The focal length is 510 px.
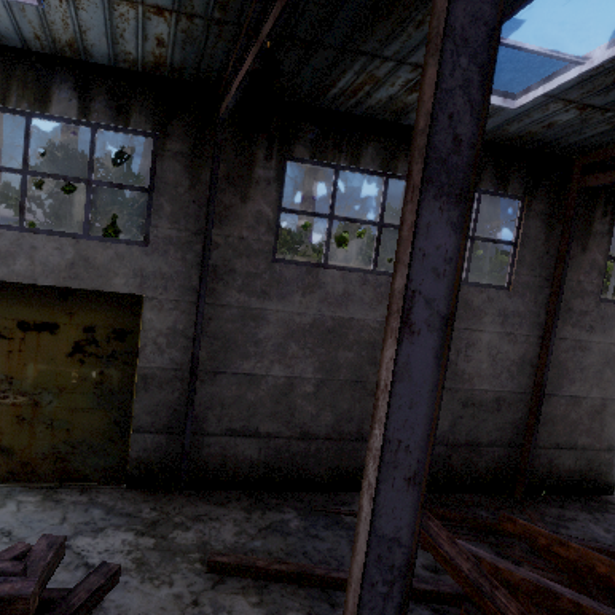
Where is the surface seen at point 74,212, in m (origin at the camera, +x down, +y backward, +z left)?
(-5.03, -26.22, 12.52)

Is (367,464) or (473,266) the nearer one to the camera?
(367,464)

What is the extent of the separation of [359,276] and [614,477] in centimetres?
868

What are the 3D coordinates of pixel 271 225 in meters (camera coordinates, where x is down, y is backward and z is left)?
(-1.61, -10.10, 0.76)

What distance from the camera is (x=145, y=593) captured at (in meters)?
6.80

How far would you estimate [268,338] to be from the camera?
10.3m

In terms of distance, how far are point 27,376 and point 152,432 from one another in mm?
2580

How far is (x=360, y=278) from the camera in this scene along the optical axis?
10.8 m

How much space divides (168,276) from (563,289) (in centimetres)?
874

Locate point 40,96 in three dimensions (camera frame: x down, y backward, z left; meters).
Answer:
(-3.67, -8.58, 4.68)

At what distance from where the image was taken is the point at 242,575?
753 centimetres

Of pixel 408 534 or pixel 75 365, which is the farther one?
pixel 75 365

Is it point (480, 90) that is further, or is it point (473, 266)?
point (473, 266)

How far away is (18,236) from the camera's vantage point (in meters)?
8.67

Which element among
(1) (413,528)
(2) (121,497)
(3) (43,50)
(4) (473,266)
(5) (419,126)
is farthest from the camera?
(4) (473,266)

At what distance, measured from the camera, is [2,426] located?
9077 millimetres

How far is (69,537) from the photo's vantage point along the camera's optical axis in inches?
307

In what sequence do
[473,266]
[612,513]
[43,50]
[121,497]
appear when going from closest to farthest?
[43,50], [121,497], [612,513], [473,266]

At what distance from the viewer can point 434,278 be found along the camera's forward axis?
2179 mm

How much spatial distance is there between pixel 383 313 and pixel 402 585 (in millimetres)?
8914

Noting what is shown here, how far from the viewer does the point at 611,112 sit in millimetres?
9760

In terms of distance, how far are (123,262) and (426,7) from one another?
628 centimetres

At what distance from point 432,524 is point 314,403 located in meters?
5.17
